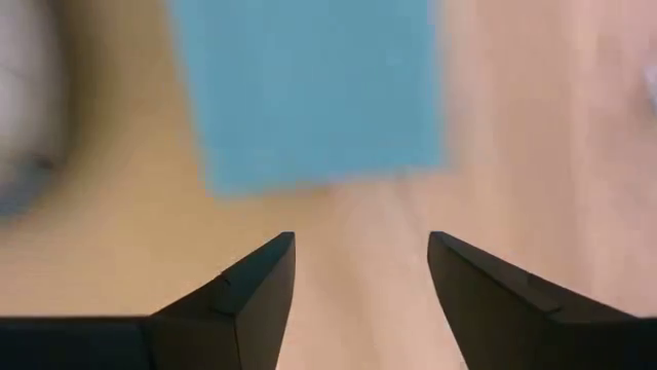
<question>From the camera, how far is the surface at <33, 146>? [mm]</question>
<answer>171mm</answer>
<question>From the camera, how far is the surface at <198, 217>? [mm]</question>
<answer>196mm</answer>
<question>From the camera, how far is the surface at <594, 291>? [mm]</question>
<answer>199mm</answer>
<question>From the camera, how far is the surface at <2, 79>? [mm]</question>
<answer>167mm</answer>
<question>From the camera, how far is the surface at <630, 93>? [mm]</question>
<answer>165mm</answer>
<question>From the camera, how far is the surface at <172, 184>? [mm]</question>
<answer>190mm</answer>
